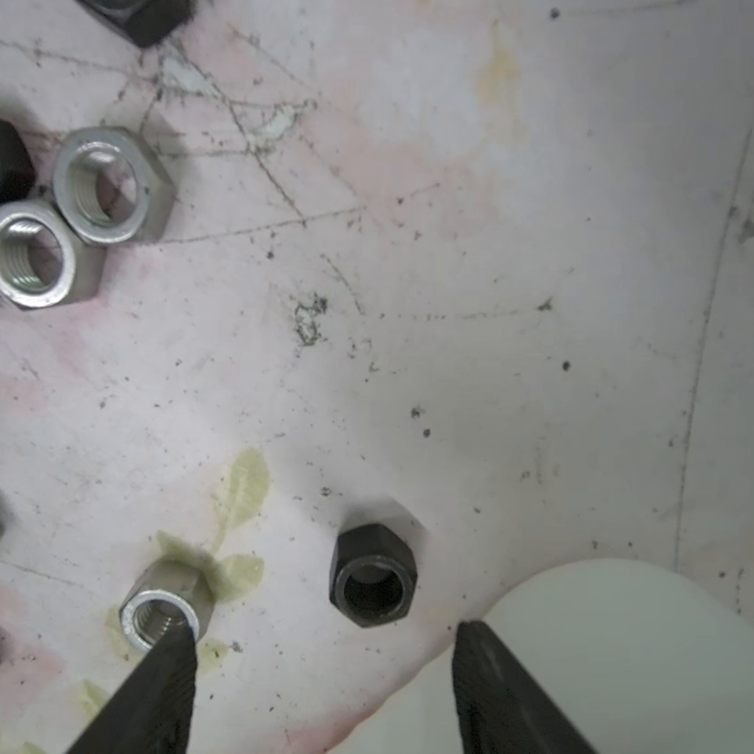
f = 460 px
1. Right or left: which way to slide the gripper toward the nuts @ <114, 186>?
left
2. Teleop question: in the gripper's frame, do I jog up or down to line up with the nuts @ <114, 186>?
up
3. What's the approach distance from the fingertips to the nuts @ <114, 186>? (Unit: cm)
6.2 centimeters
